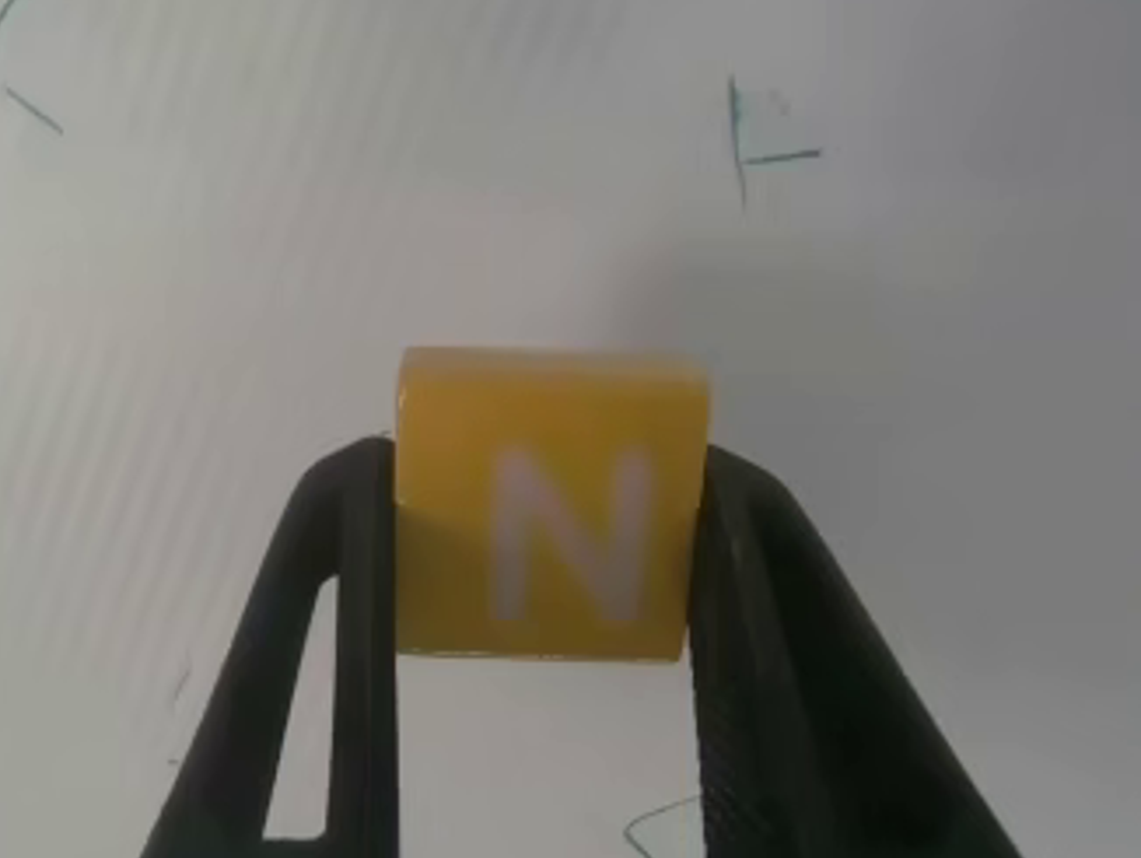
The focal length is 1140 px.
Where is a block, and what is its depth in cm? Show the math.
Location: (544, 436)
Edges: (542, 657), (555, 356)
Apparent size = √((555 - 542)² + (657 - 356)²) = 301 px
Real size ≈ 3.2 cm
Distance from the camera = focal length × real size / apparent size = 1140 × 3.2 / 301 = 12.1 cm
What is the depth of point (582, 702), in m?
0.210
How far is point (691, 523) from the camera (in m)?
0.118
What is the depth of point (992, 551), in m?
0.201
